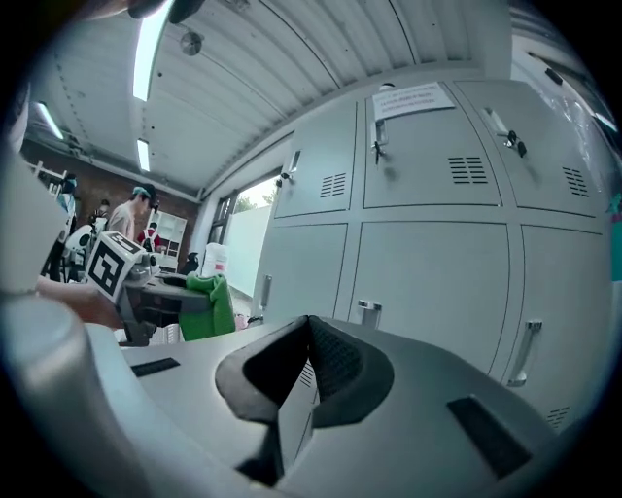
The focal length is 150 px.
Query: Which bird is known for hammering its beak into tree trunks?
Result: The woodpecker
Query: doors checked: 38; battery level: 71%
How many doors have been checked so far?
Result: 38 doors
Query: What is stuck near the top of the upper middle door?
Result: A sheet of paper with writing
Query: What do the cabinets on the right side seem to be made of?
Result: They seem to be made of painted metal.
Query: Find the difference in distance from the camera, the spot at x=361, y=276 versus the spot at x=196, y=277. Report lengths in centimeters. No need to be exact.
Result: 8
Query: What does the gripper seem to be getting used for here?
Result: Possibly opening a locker door
